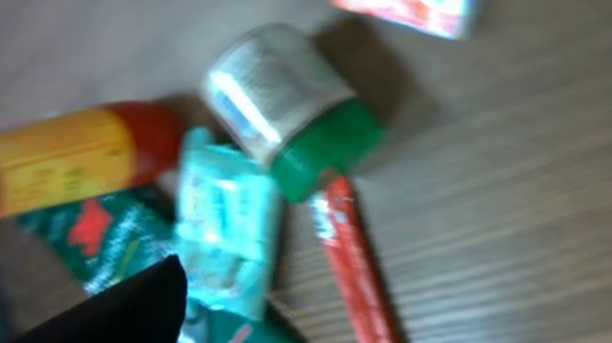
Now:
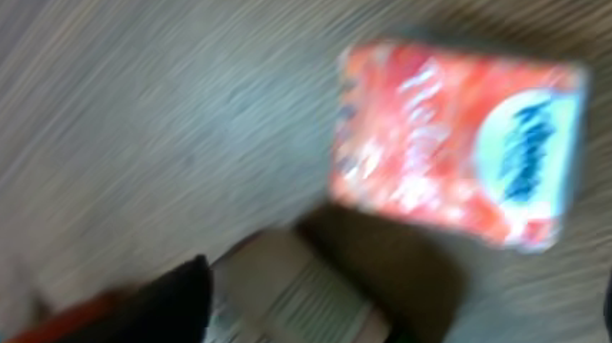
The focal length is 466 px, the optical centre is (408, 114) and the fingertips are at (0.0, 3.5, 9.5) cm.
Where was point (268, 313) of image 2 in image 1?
[287, 55]
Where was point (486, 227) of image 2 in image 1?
[420, 19]
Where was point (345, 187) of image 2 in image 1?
out of view
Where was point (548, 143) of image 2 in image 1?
out of view
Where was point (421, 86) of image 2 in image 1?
out of view
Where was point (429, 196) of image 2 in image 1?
out of view
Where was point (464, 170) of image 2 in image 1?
out of view
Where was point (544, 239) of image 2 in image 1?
[453, 30]
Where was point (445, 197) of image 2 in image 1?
out of view
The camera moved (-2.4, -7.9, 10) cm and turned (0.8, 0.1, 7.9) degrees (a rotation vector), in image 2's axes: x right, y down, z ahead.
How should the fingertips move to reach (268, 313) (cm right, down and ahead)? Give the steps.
In image 1: (287, 55)
Lens distortion: small
With the camera's turn undone = (287, 55) rotated by (-0.8, -0.1, -7.9) degrees = (280, 79)
Disparity in y = 79 - 313 = -234 px
Pixels from centre = 79 - 114 = -35 px
Depth = (focal length * move down - pixels from centre * move ahead) / disparity = (466 * (-7.9) - (-35) * 10) / (-234) = (-3681.4 - (-350)) / (-234) = -3331.4 / (-234) = 14.2 cm
Right of the camera = (x - centre x) * depth / focal length = (268 - 408) * 14.2 / 466 = -4.3 cm
Down from the camera = (y - centre y) * depth / focal length = (313 - 114) * 14.2 / 466 = 6.1 cm
From the fingertips = (right, down, depth) - fingertips = (-4.3, 6.1, 14.2) - (0.0, 3.5, 9.5) = (-4.3, 2.6, 4.7) cm
Is that point where the fingertips would close? no
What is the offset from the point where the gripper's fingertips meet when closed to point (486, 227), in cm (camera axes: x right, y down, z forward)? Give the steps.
In image 1: (420, 19)
Lens distortion: small
With the camera's turn undone = (420, 19) rotated by (-0.8, -0.1, -7.9) degrees = (406, 25)
Disparity in y = 25 - 227 = -202 px
Pixels from centre = 25 - 114 = -89 px
Depth = (focal length * move down - pixels from centre * move ahead) / disparity = (466 * (-7.9) - (-89) * 10) / (-202) = (-3681.4 - (-890)) / (-202) = -2791.4 / (-202) = 13.8 cm
Right of the camera = (x - centre x) * depth / focal length = (486 - 408) * 13.8 / 466 = 2.3 cm
Down from the camera = (y - centre y) * depth / focal length = (227 - 114) * 13.8 / 466 = 3.3 cm
From the fingertips = (right, down, depth) - fingertips = (2.3, 3.3, 13.8) - (0.0, 3.5, 9.5) = (2.3, -0.2, 4.3) cm
Is that point where the fingertips would close? no
